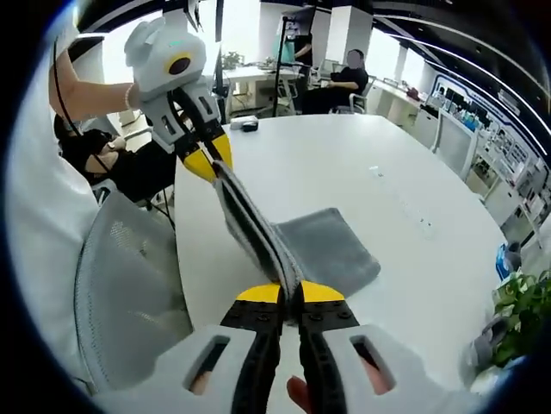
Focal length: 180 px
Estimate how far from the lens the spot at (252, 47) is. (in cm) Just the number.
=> 256.4
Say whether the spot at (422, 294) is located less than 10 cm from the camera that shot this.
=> no
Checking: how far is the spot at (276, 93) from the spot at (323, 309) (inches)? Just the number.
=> 88.1
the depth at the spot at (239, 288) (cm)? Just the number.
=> 27.7
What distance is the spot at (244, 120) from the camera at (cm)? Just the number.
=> 66.2
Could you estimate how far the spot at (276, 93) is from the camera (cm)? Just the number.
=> 187.0
